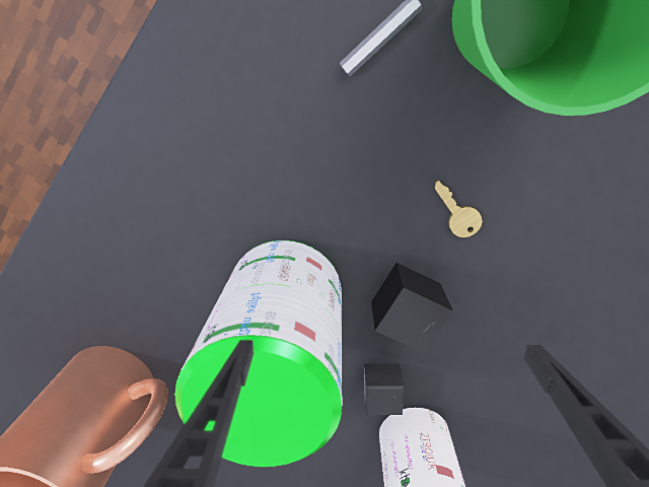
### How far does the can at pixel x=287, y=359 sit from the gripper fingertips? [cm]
5.4 cm

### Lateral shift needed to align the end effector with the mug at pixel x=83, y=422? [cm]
left: 16.7 cm

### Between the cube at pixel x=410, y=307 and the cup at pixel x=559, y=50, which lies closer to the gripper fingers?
the cube

